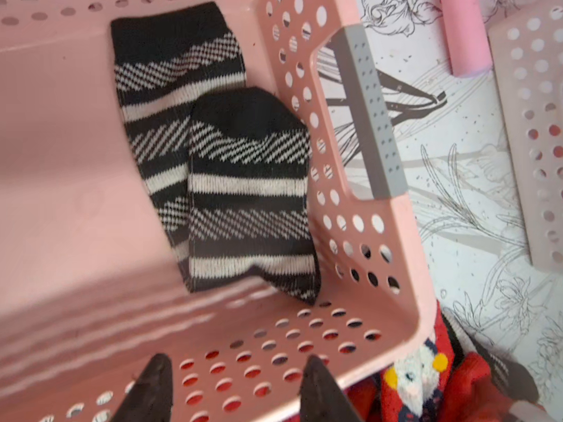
Q1. I'm about to grab the black-and-white striped sock seen at column 220, row 153. How wide is it? In m, please. No need to be exact. Reply in plain English.
A1. Around 0.10 m, I'd say.

Q2. Longest side of the black-and-white striped sock seen at column 220, row 153 — how long? In m, please. No need to be exact. Reply in plain English.
A2. About 0.16 m.

